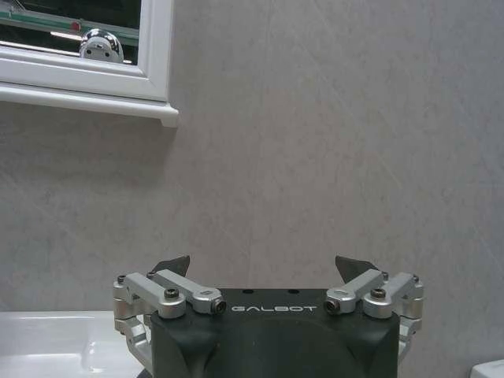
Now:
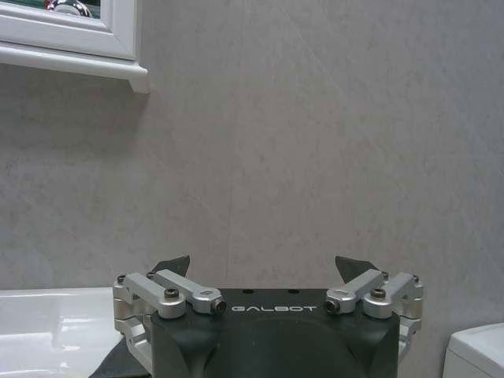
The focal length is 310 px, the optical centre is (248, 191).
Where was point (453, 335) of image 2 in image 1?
[474, 368]
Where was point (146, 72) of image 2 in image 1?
[176, 112]
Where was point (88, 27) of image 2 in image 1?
[126, 74]
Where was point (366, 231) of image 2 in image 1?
[384, 260]
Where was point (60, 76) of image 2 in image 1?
[96, 113]
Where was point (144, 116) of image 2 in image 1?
[172, 149]
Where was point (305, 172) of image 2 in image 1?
[324, 201]
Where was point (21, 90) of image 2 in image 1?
[62, 126]
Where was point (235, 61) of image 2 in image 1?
[258, 96]
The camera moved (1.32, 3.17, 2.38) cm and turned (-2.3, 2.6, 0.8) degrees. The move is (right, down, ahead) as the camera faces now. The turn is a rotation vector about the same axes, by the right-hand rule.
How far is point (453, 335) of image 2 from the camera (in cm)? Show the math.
In image 1: (474, 368)
Lens distortion: small
Corrected for the turn = (474, 368) rotated by (2.3, -2.6, -0.8) degrees = (451, 344)
Shift in y = 344 − 335 = 9 px, too small to triangulate
Depth ≈ 79.1 cm
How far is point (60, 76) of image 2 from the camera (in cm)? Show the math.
In image 1: (96, 113)
Lens distortion: small
Corrected for the turn = (96, 113) rotated by (2.3, -2.6, -0.8) degrees = (75, 100)
Shift in y = 100 − 76 = 24 px
Pixels from centre = 100 − 191 = -91 px
Depth = (focal length × move down − pixels from centre × move ahead) / shift = (310 × 3.17 − (-91) × 2.38) / 24 = (982.7 − (-216.58)) / 24 = 1199.28 / 24 = 50.0 cm
